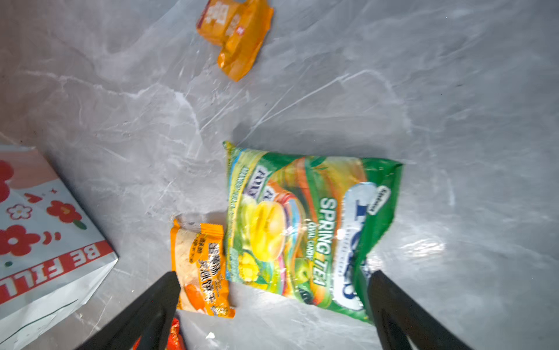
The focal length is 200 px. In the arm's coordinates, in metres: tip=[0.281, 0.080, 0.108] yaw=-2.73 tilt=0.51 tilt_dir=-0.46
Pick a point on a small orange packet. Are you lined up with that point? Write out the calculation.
Small orange packet: at (233, 24)
Where the gripper would land: (299, 229)
Error right in the picture ≈ -0.058 m
Error up in the picture ≈ 0.159 m
Picture right, in the arm's axes = (cos(yaw), sin(yaw)) = (cos(-2.73), sin(-2.73)) = (-0.916, -0.400)
Picture up, in the arm's axes = (-sin(yaw), cos(yaw)) = (0.400, -0.916)
Move = error right * picture right + error up * picture up = -0.058 * (-0.916, -0.400) + 0.159 * (0.400, -0.916) = (0.117, -0.122) m
New position = tip + move = (0.281, 0.080) + (0.117, -0.122) = (0.398, -0.042) m
Distance to move = sqrt(0.117^2 + (-0.122)^2) = 0.169 m
Lined up (within 0.02 m)? 0.169 >= 0.02, so no
